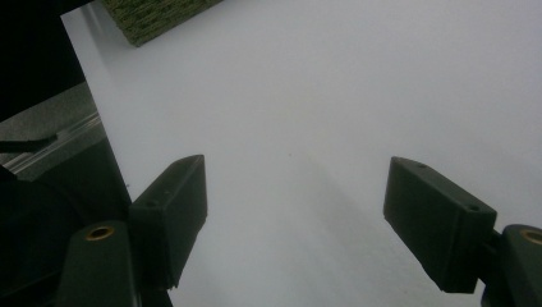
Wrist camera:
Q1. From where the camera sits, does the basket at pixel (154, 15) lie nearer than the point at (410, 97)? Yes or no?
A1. No.

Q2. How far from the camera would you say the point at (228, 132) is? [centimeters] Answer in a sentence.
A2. Seen from the camera, the point at (228, 132) lies at a depth of 25.4 centimeters.

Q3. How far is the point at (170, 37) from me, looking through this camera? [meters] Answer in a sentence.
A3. The point at (170, 37) is at a depth of 0.359 meters.

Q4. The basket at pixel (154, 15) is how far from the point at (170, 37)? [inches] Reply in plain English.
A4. Straight-line distance, the point at (170, 37) to the basket at pixel (154, 15): 1.2 inches.

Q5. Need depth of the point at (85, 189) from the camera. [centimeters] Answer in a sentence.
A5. Relative to the camera, the point at (85, 189) sits at a depth of 32.7 centimeters.

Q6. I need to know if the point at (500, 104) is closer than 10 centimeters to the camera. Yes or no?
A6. No.

